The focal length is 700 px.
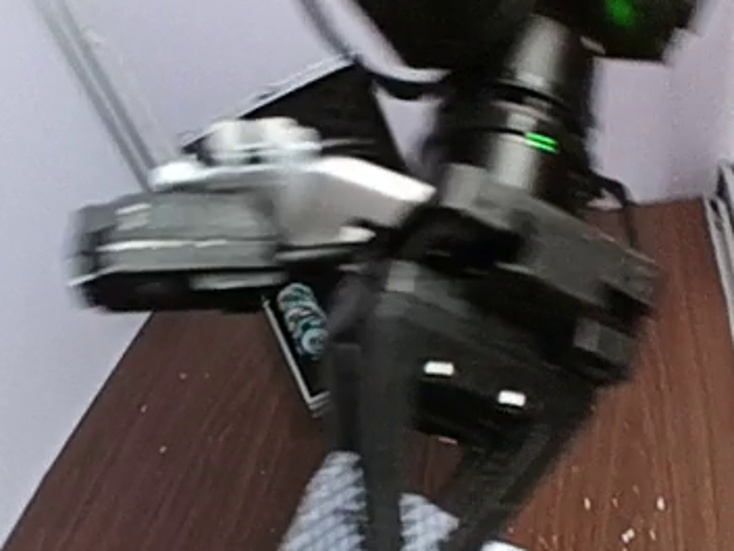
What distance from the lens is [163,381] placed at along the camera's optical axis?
0.769 meters

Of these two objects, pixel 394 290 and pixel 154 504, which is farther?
pixel 154 504

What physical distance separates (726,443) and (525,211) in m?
0.398

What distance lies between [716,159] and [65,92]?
797 mm

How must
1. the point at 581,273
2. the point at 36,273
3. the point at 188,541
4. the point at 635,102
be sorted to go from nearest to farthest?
the point at 581,273 → the point at 188,541 → the point at 635,102 → the point at 36,273

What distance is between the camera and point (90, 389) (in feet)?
2.643

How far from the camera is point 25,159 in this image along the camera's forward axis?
0.772 m

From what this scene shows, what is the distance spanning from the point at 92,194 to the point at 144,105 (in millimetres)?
149

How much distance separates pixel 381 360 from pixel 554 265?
4.6cm

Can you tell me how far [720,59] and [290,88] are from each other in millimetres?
440

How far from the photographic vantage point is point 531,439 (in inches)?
6.78

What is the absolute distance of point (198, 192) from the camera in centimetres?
17.0

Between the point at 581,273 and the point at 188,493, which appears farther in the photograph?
the point at 188,493

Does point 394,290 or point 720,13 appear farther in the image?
point 720,13

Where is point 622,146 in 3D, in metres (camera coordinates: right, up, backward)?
(0.279, 0.144, -0.726)

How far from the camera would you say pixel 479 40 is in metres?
0.196

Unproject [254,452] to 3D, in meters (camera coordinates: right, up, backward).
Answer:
(-0.103, -0.162, -0.622)

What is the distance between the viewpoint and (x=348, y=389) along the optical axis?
184 millimetres

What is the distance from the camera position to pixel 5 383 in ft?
2.278

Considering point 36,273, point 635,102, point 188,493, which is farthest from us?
point 36,273

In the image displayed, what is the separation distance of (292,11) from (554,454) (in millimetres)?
701

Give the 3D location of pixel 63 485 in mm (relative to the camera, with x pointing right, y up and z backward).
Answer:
(-326, -222, -678)

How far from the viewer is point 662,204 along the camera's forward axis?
2.354 feet
